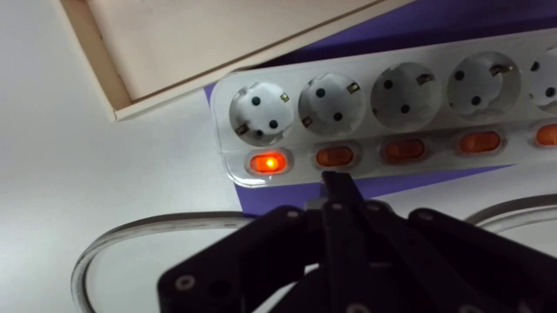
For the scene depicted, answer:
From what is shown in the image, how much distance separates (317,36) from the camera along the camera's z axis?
205mm

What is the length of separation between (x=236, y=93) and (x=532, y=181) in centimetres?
21.3

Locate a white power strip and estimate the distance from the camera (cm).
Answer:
(335, 104), 20.0 cm

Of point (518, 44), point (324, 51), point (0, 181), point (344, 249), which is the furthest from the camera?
point (0, 181)

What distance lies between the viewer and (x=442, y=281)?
7.9cm

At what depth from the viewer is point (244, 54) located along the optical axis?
0.221 metres

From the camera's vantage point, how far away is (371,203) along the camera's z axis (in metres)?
0.130

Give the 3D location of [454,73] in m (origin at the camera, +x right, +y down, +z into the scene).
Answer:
(0.104, -0.051, 0.191)

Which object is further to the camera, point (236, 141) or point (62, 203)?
point (62, 203)

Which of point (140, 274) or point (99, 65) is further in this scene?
point (140, 274)

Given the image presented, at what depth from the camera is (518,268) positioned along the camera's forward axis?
0.312ft

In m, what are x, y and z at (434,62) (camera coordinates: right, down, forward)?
(0.085, -0.053, 0.176)

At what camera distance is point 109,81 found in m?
0.221

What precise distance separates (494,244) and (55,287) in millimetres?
330

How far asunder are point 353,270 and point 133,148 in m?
0.213

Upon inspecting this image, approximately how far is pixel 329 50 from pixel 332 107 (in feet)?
0.135

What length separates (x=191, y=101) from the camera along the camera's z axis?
234 millimetres

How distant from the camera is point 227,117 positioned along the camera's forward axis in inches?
7.60
